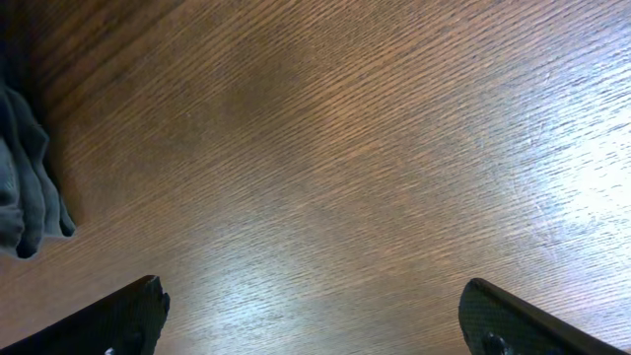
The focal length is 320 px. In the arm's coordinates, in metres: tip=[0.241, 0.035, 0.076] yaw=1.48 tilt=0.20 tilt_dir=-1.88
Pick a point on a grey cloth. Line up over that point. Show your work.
Grey cloth: at (34, 212)
Where the gripper would land: (345, 179)
Error right in the picture ~ -0.213 m
Error up in the picture ~ -0.039 m
Picture right, in the arm's axes = (cos(yaw), sin(yaw)) = (cos(1.48), sin(1.48)) = (0.091, 0.996)
Picture up, in the arm's axes = (-sin(yaw), cos(yaw)) = (-0.996, 0.091)
Move = error right * picture right + error up * picture up = -0.213 * (0.091, 0.996) + (-0.039) * (-0.996, 0.091) = (0.019, -0.216) m
Target = tip + move = (0.241, 0.035) + (0.019, -0.216) = (0.260, -0.181) m
Distance to move = sqrt(0.019**2 + (-0.216)**2) = 0.217 m
Lined up before moving (within 0.02 m)? 0.217 >= 0.02, so no
